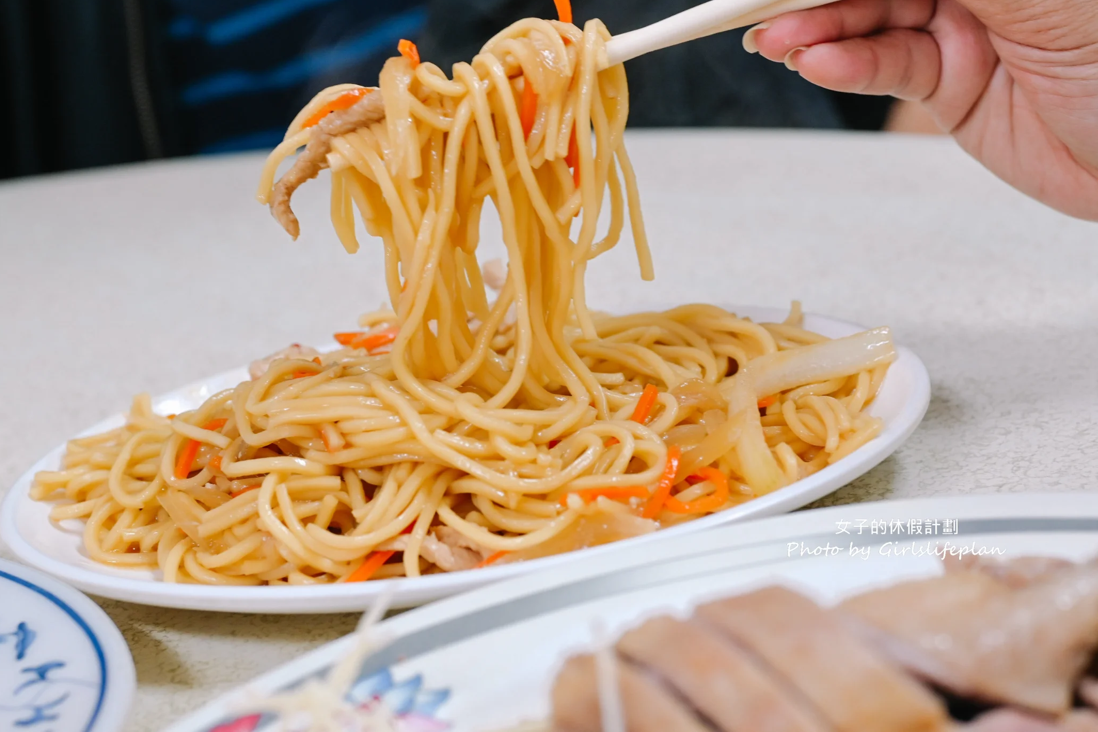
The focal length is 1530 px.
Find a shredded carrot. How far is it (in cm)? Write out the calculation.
Location: (606, 493)
Endpoints: (561, 497), (648, 491)
Size in pixels = sqrt((648 - 561)^2 + (497 - 491)^2) = 87 px
Actual size: about 2.4 cm
Distance from the camera = focal length * actual size / size in pixels = 1530 * 2.4 / 87 = 42.2 cm
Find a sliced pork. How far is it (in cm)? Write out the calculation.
Location: (320, 154)
Endpoints: (273, 215), (374, 90)
Size in pixels = sqrt((374 - 273)^2 + (215 - 90)^2) = 161 px
Actual size: about 4.8 cm
Distance from the camera = focal length * actual size / size in pixels = 1530 * 4.8 / 161 = 45.6 cm
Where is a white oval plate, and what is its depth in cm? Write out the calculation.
Location: (417, 592)
Endpoints: (29, 563), (907, 439)
Size in pixels = sqrt((907 - 29)^2 + (563 - 439)^2) = 887 px
Actual size: about 23.5 cm
Distance from the camera = focal length * actual size / size in pixels = 1530 * 23.5 / 887 = 40.5 cm
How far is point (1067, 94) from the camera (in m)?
0.50
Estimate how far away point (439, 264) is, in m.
0.47
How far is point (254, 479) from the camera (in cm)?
45.7
